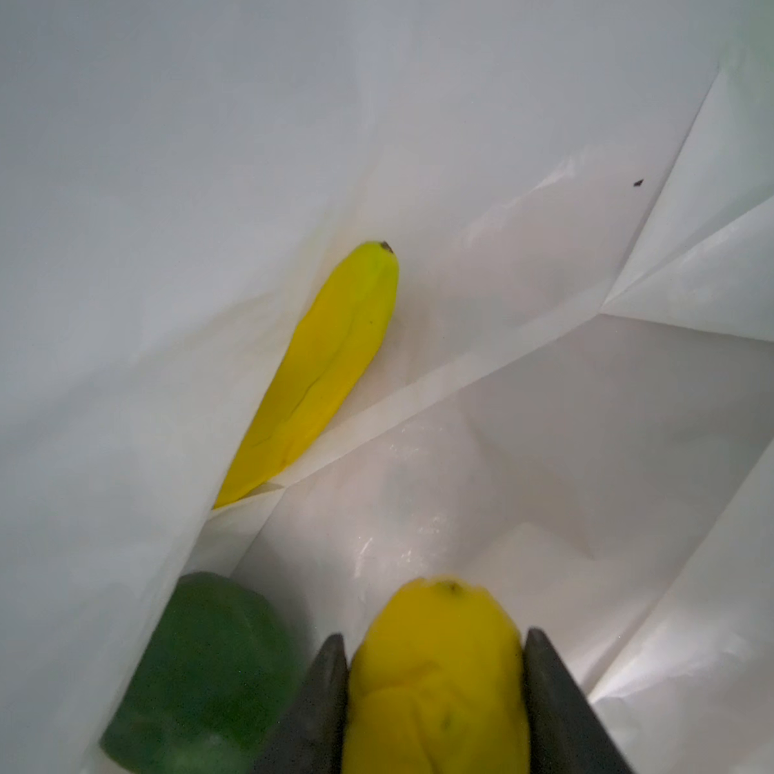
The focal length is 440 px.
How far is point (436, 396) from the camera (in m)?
0.191
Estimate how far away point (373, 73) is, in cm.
21.7
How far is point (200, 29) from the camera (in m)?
0.254
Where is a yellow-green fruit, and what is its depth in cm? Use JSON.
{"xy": [434, 713], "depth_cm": 7.3}
